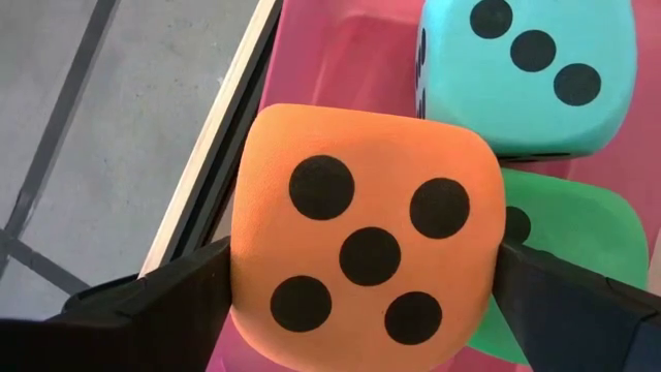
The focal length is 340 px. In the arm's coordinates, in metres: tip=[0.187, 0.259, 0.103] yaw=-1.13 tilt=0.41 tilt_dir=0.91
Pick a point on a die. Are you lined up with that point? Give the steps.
Die: pixel (368, 216)
Where the gripper would land: (364, 247)
Error right in the picture ≈ 0.003 m
Error up in the picture ≈ 0.011 m
Picture right, in the arm's axes = (cos(yaw), sin(yaw)) = (cos(-1.13), sin(-1.13)) = (0.427, -0.904)
Picture up, in the arm's axes = (-sin(yaw), cos(yaw)) = (0.904, 0.427)
Move = error right · picture right + error up · picture up = 0.003 · (0.427, -0.904) + 0.011 · (0.904, 0.427) = (0.011, 0.002) m
New position = tip + move = (0.187, 0.259) + (0.011, 0.002) = (0.198, 0.261) m
Distance to move = √(0.011² + 0.002²) = 0.011 m
Lined up (within 0.02 m)? 0.011 < 0.02, so yes
